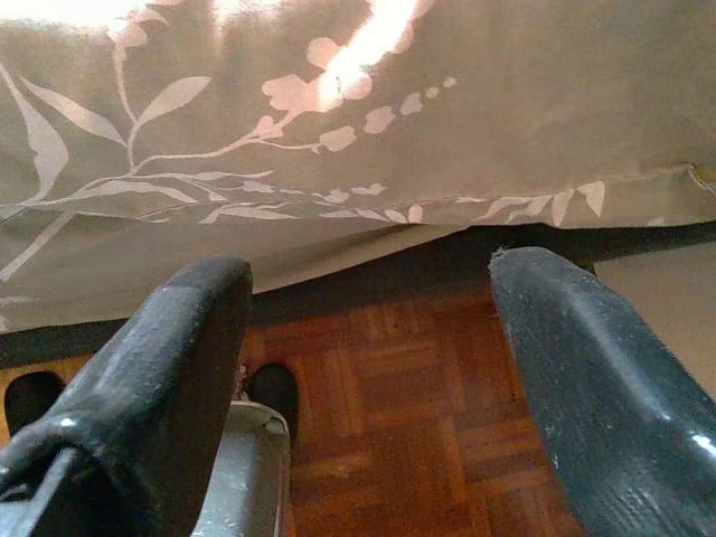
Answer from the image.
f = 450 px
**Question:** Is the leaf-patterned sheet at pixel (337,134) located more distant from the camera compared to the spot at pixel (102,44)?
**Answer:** Yep

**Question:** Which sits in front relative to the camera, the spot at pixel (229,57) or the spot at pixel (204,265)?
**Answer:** The spot at pixel (204,265) sits closer.

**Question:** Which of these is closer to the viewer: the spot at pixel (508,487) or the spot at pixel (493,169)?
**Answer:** Closer: the spot at pixel (493,169)

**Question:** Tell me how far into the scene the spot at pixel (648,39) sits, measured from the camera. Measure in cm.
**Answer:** The depth is 17.4 cm.

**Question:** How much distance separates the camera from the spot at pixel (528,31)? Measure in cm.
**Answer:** Estimated at 16.6 cm.

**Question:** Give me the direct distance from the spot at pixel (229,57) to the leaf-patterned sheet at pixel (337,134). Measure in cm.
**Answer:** roughly 5.1 cm

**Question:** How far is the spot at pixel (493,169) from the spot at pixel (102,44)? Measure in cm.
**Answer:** They're about 17.5 cm apart.

